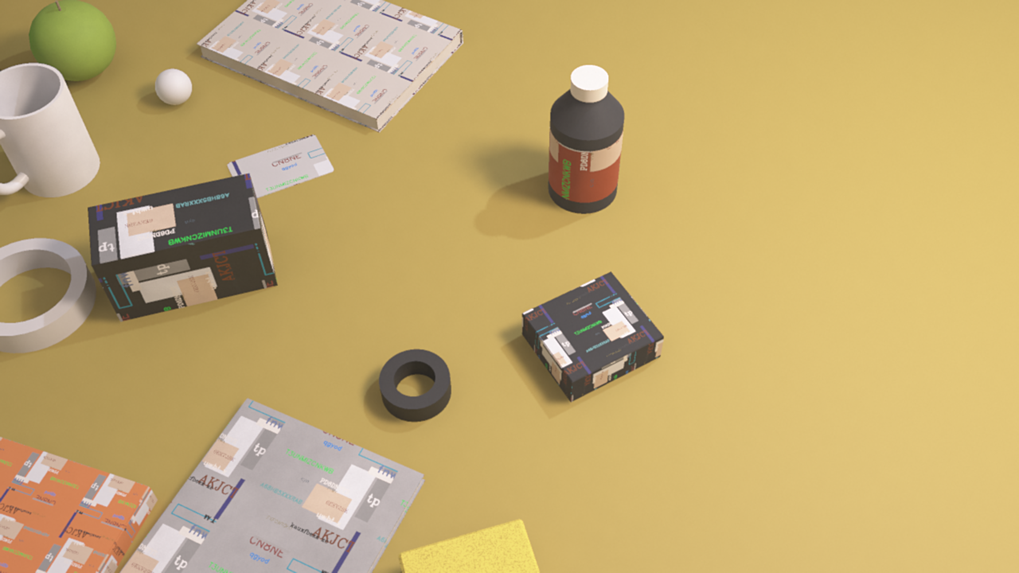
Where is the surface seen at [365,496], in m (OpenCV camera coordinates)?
(-0.103, 0.151, 0.751)

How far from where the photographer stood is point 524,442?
0.788 metres

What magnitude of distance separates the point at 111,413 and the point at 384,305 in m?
0.227

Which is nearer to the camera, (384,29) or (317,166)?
(317,166)

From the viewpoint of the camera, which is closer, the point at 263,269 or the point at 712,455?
the point at 712,455

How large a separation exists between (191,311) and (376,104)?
0.267 m

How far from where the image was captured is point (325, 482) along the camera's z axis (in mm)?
759

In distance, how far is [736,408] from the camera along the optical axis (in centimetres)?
80.4

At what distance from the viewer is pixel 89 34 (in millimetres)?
996

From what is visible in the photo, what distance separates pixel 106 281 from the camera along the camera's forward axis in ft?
2.687

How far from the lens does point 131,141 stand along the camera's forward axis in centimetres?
99.0

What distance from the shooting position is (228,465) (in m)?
0.768

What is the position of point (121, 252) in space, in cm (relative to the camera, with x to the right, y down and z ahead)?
(-29.9, -2.6, 80.8)

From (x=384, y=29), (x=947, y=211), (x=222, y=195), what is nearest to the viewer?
(x=222, y=195)

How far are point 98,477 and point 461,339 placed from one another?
0.945 feet

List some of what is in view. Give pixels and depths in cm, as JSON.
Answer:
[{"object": "ball", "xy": [173, 87], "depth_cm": 99.5}, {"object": "bottle", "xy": [585, 143], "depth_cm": 85.9}]

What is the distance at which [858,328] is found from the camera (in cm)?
84.9

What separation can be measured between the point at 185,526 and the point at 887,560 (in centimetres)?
49.0
